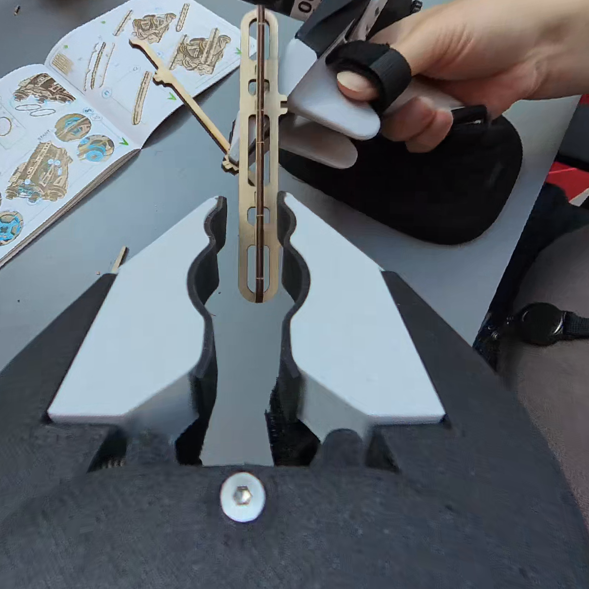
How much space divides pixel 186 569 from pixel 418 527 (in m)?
0.029

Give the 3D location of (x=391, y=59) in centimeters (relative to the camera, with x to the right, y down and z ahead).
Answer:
(4.6, -11.2, 16.9)

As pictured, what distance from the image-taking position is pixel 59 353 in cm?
7.3

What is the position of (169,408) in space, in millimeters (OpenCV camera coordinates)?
(-23, 20, 70)

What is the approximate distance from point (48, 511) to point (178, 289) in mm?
47

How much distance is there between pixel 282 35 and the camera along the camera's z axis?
321mm

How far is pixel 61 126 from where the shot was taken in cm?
27.4

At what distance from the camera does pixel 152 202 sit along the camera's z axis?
0.275 metres

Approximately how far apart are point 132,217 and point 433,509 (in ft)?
0.889

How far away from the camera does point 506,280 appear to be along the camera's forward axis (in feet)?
1.272

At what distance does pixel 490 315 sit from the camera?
1.225 feet

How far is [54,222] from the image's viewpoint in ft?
0.875

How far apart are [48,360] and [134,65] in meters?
0.320

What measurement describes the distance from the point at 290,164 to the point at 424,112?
0.362 ft

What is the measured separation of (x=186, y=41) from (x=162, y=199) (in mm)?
161

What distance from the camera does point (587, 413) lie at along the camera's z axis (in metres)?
0.286

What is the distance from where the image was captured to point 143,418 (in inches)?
2.62

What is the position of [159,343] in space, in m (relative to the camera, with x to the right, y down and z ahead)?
(-0.028, 0.009, 0.077)
